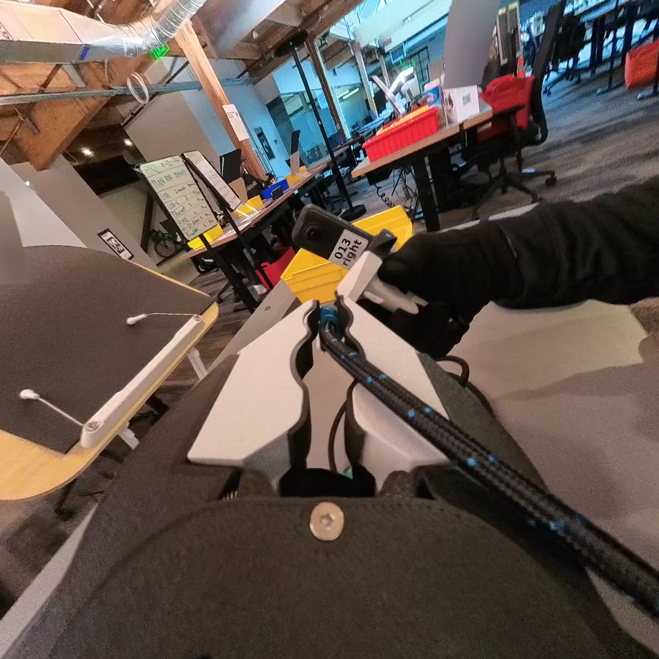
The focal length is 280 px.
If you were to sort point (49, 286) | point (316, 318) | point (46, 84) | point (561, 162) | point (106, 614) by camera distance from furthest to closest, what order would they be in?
point (46, 84) → point (561, 162) → point (49, 286) → point (316, 318) → point (106, 614)

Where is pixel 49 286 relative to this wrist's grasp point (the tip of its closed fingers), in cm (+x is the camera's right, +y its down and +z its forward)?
(-41.7, -4.9, 26.1)

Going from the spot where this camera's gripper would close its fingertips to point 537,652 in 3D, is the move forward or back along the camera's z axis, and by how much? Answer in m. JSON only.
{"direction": "back", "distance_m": 0.115}

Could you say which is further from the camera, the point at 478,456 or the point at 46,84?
the point at 46,84

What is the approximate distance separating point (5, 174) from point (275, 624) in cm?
533.4

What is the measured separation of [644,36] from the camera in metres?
3.902

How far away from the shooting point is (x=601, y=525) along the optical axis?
8.24 inches

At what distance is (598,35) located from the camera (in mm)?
4086

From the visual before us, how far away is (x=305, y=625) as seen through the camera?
0.038 m

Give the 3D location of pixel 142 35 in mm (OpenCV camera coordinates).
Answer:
(-2122, -3335, 3133)

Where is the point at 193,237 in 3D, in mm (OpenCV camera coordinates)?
(-626, -423, 1273)

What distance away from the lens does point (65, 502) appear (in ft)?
5.387

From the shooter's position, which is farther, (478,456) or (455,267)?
(455,267)

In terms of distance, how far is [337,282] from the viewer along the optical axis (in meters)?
0.637

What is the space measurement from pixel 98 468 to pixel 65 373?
2.063 meters

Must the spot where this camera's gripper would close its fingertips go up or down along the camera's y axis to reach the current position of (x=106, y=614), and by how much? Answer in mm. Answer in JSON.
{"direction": "down", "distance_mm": 56}

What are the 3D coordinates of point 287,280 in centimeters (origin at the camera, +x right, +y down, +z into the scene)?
(-10.0, -11.5, 65.7)

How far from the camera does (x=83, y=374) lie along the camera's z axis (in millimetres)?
340

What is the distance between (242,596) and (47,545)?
2289mm

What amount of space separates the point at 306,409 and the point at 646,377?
1.224 ft

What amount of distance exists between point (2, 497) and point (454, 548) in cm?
39.8

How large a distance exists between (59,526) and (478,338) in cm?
228.8

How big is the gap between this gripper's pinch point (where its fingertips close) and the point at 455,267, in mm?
139

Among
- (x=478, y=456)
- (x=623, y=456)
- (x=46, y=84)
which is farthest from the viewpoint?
(x=46, y=84)

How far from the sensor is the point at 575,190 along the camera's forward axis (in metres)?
1.949

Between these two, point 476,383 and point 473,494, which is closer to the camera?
point 473,494

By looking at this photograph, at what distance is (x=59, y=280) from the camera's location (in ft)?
1.390
